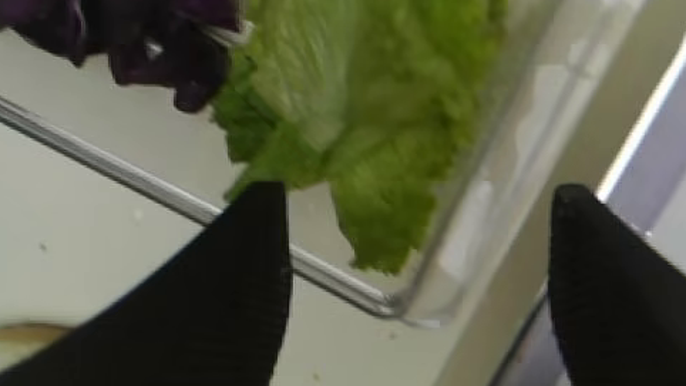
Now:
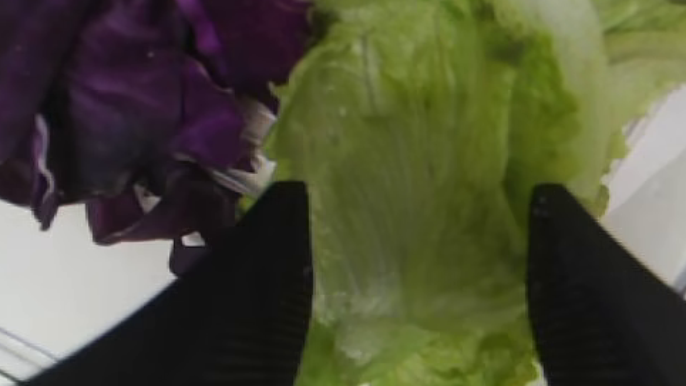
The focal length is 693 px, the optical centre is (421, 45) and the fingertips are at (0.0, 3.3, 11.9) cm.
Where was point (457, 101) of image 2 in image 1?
out of view
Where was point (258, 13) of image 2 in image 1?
out of view
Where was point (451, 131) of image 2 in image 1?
out of view
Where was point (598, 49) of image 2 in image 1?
out of view
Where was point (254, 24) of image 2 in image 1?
out of view
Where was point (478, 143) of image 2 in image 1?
out of view
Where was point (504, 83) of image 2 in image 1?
out of view
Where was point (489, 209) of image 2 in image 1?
[406, 26]
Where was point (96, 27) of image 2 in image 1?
out of view
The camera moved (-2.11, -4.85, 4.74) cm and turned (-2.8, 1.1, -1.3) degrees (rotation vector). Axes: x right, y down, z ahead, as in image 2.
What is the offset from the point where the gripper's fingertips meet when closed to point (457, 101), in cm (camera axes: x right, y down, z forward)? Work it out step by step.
In image 1: out of view, so can't triangulate
Depth ≈ 13.2 cm
Right of the camera = (x − centre x) × depth / focal length = (457 − 421) × 13.2 / 693 = 0.7 cm
Down from the camera = (y − centre y) × depth / focal length = (101 − 45) × 13.2 / 693 = 1.1 cm
From the fingertips = (right, down, depth) − fingertips = (0.7, 1.1, 13.2) − (0.0, 3.3, 11.9) = (0.7, -2.2, 1.3) cm
If I closed now, would that point be between the fingertips? no
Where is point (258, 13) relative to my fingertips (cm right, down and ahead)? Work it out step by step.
In image 1: out of view, so can't triangulate
Depth ≈ 13.4 cm
Right of the camera = (x − centre x) × depth / focal length = (258 − 421) × 13.4 / 693 = -3.2 cm
Down from the camera = (y − centre y) × depth / focal length = (13 − 45) × 13.4 / 693 = -0.6 cm
From the fingertips = (right, down, depth) − fingertips = (-3.2, -0.6, 13.4) − (0.0, 3.3, 11.9) = (-3.2, -3.9, 1.5) cm
If I closed now, would that point be between the fingertips? no
